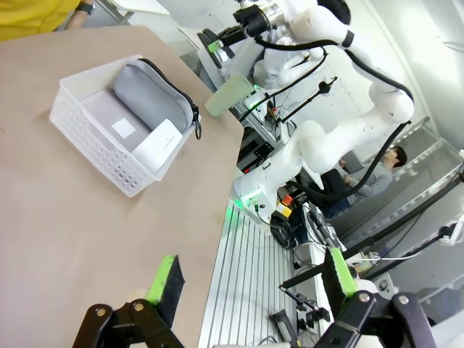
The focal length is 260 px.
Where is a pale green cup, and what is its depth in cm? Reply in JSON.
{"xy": [228, 95], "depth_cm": 85.4}
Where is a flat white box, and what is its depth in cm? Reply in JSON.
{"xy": [158, 141], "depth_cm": 40.1}
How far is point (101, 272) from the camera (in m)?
0.291
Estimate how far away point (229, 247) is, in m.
0.796
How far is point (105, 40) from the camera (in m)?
0.594
